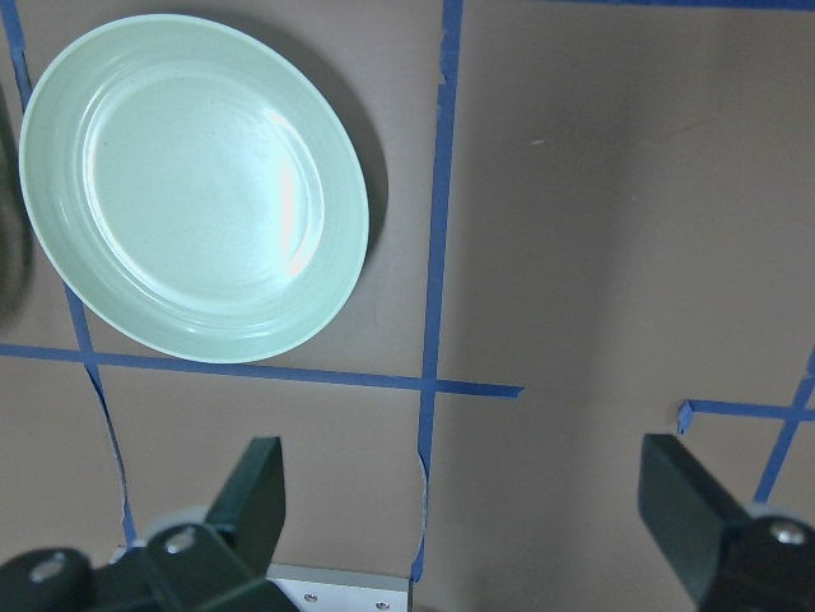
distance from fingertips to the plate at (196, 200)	26 cm
